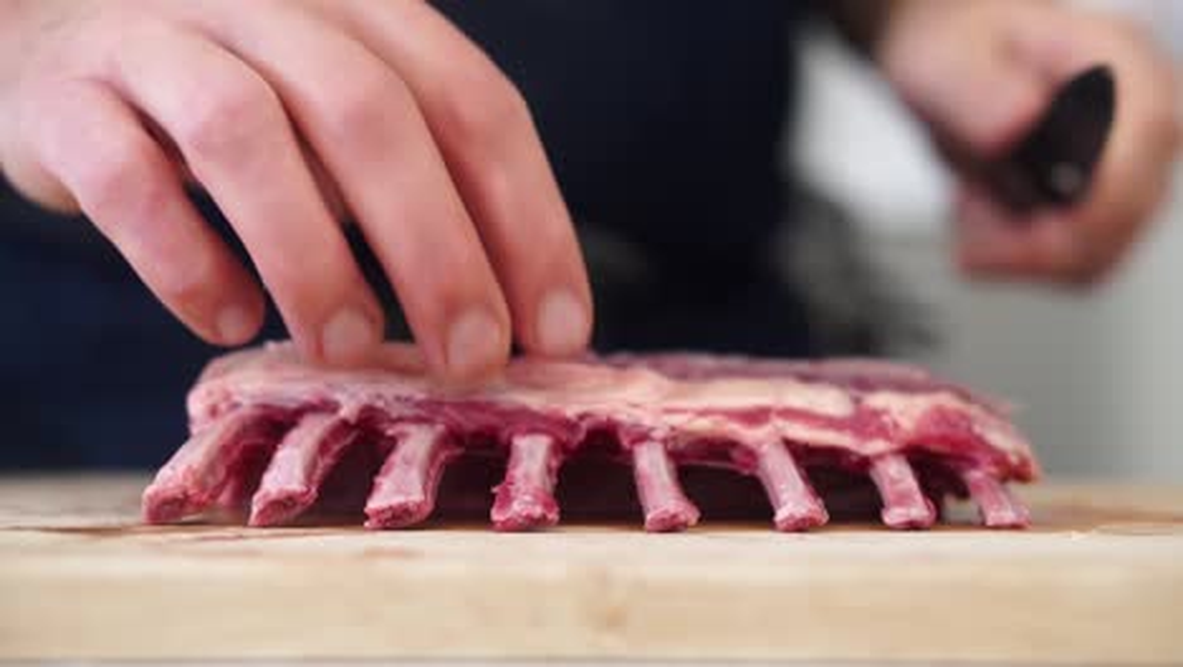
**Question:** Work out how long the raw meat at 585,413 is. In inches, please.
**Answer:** About 7.4 inches.

